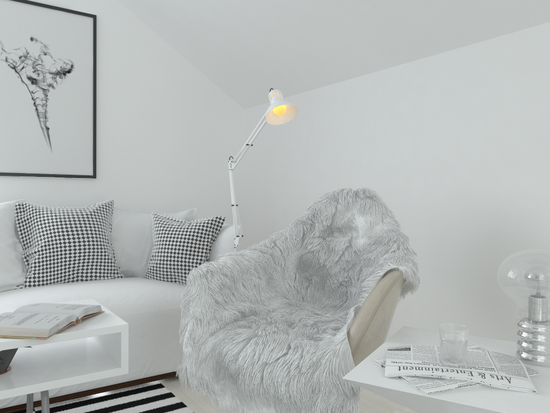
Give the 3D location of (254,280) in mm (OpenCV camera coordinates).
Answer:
(-78, 289, 1853)

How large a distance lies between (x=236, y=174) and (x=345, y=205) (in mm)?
1851

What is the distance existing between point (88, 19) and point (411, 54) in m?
2.09

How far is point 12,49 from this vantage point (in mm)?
2865

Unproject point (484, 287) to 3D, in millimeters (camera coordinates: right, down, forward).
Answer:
(930, 359, 2117)

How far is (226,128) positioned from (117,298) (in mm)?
1821

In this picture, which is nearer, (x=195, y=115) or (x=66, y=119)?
(x=66, y=119)

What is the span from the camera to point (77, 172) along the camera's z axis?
3.09 m

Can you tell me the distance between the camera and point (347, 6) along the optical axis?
2302 mm

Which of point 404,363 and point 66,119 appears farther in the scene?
point 66,119

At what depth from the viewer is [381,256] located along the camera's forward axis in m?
1.80

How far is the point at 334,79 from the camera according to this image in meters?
2.88

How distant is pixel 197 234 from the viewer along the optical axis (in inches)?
103

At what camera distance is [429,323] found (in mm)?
2358

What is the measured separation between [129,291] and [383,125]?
159cm

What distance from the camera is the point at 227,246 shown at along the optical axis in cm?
260

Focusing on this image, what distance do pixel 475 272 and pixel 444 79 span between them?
3.00ft

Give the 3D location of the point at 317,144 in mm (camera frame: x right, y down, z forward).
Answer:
(271, -399, 3064)

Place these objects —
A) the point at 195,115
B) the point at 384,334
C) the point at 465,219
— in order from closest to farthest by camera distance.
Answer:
the point at 384,334
the point at 465,219
the point at 195,115

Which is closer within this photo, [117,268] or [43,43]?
[117,268]

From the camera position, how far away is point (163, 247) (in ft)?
8.60

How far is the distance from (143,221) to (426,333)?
192 centimetres

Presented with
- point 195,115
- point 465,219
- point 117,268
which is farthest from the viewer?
point 195,115
